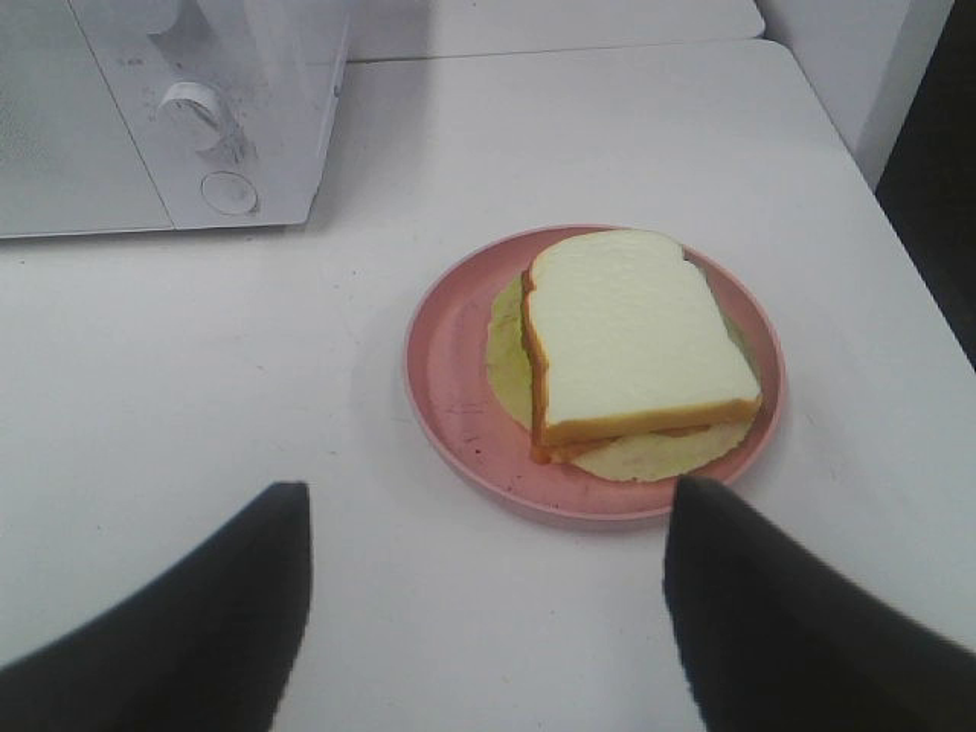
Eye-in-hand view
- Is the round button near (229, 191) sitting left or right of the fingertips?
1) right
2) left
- 2
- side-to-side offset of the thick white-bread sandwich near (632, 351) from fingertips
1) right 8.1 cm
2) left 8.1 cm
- 1
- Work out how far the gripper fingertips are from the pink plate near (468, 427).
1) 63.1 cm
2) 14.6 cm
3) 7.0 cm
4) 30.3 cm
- 4
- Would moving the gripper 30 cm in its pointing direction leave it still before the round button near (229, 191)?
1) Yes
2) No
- 1
